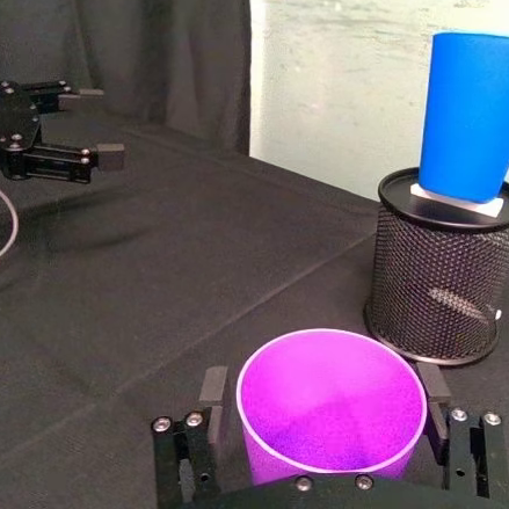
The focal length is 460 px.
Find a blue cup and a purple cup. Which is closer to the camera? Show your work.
Blue cup: pixel (486, 82), depth ~ 22.0 cm
Purple cup: pixel (331, 401), depth ~ 16.9 cm
Comparison: 16.9 < 22.0
Closer: purple cup
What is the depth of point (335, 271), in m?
0.371
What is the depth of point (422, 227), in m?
0.242
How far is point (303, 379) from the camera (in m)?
0.167
